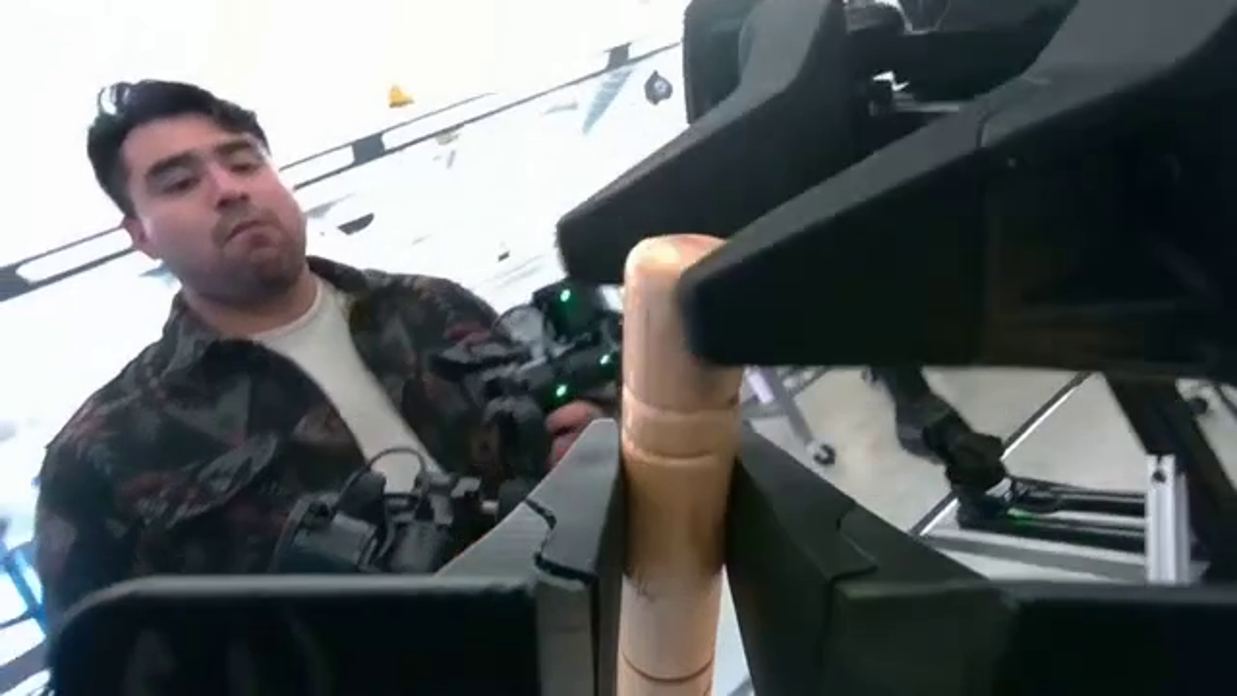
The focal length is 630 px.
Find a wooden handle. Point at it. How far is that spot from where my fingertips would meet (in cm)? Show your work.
Where the fingertips would meet: at (676, 451), depth ~ 10.9 cm
Wooden handle: at (667, 551), depth ~ 9.1 cm
Ahead = object depth - fingertip depth = 9.1 - 10.9 = -1.8 cm
Right of the fingertips ~ -0.3 cm
Down from the fingertips ~ 1.1 cm
Straight-line distance = sqrt(ahead**2 + right**2 + down**2) = sqrt((-1.8)**2 + (-0.3)**2 + 1.1**2) = 2.1 cm
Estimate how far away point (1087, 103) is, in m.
0.07
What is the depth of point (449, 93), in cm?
279.5
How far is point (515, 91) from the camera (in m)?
2.90
